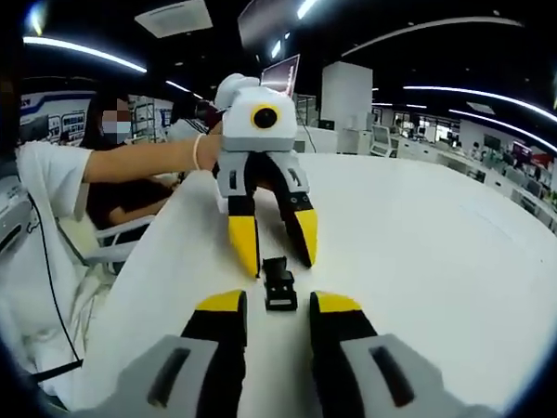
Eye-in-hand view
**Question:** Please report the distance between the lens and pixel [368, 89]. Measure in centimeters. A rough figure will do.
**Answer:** 402

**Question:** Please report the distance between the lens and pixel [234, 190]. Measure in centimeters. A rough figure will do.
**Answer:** 17

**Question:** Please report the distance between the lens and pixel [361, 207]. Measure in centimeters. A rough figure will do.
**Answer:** 28

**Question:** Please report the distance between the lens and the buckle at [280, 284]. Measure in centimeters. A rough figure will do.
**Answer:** 13

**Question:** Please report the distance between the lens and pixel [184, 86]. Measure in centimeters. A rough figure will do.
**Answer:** 490

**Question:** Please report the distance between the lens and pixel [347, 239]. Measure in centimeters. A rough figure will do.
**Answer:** 20

